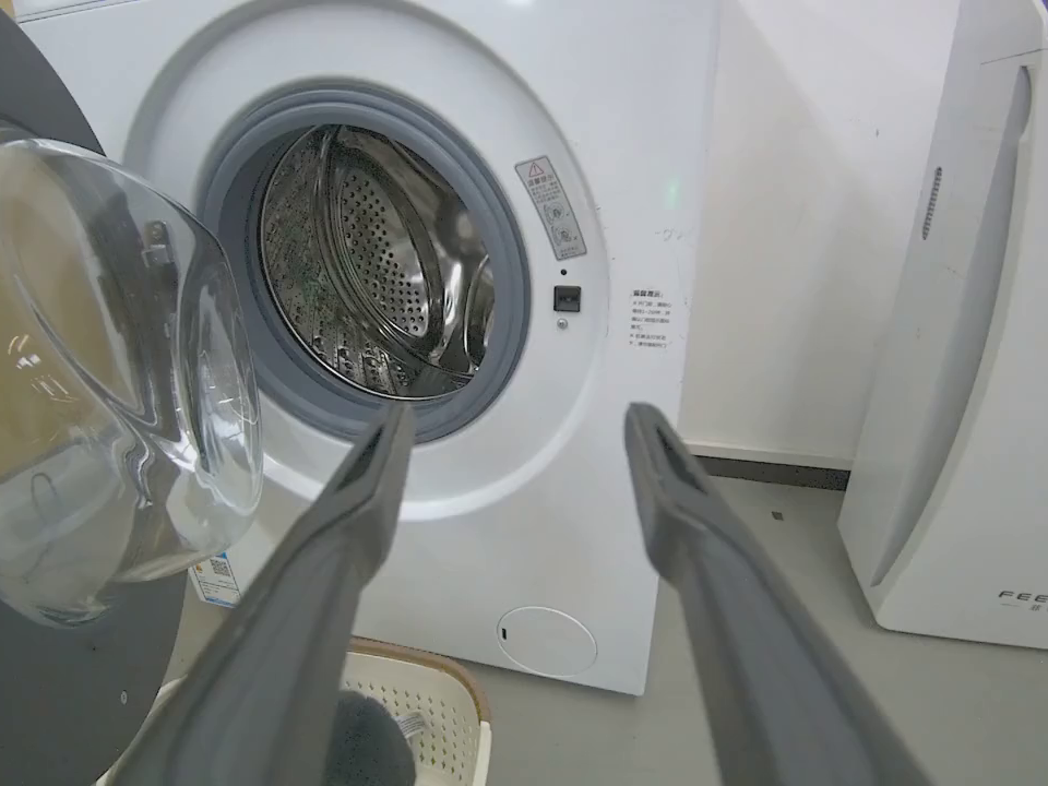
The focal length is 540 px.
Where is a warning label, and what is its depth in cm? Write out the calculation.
Pixel: (537, 173)
Edges: (531, 160), (574, 255)
Span in pixels = √((574 − 531)² + (255 − 160)²) = 104 px
Actual span ≈ 7.9 cm
Depth = focal length × actual span / span in pixels = 540 × 7.9 / 104 = 41.0 cm
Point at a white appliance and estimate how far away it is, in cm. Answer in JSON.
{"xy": [1027, 533], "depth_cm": 56.4}
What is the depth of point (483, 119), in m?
0.40
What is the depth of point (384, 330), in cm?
91.7
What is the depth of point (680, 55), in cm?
33.9
